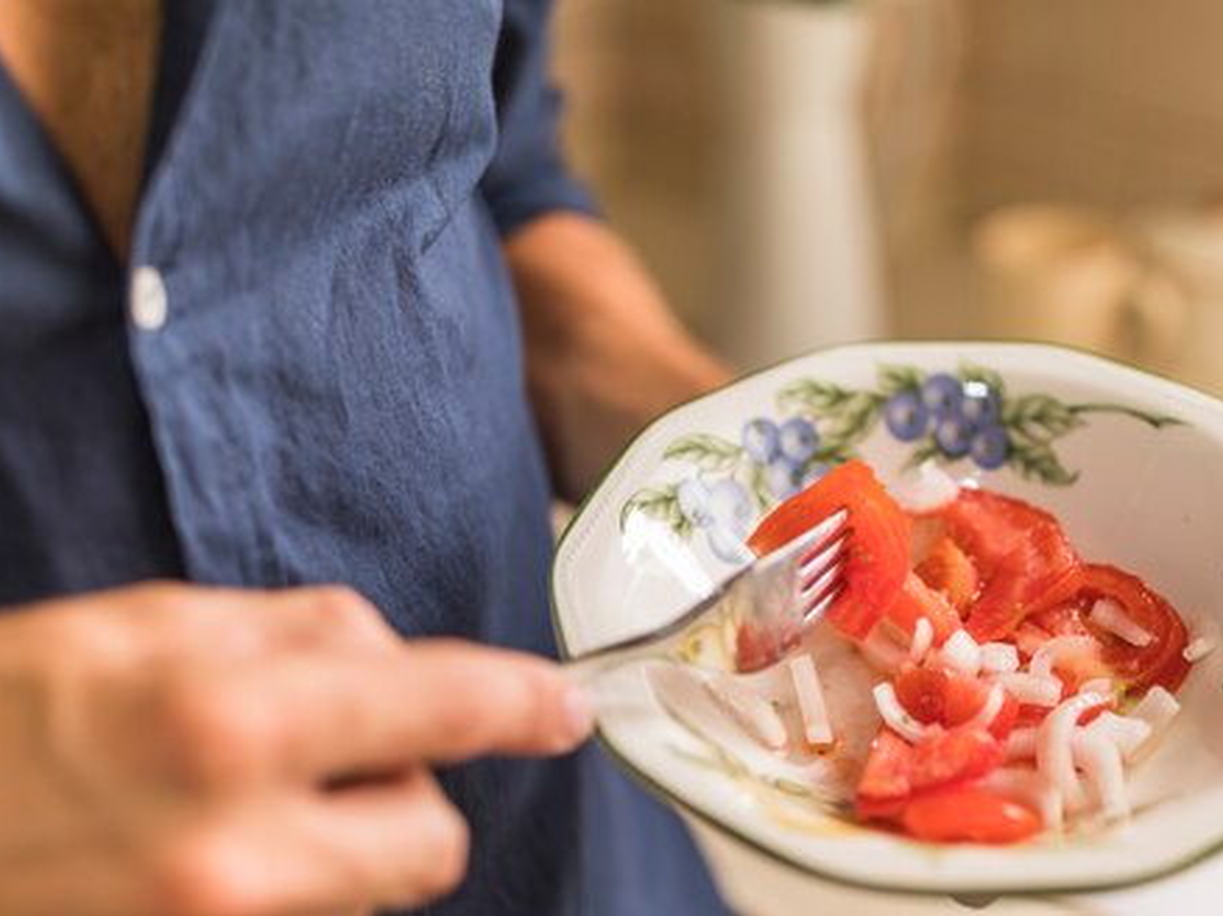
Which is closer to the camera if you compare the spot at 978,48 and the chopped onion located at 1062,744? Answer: the chopped onion located at 1062,744
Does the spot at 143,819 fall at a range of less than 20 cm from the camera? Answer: no
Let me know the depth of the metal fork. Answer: approximately 62.9 cm
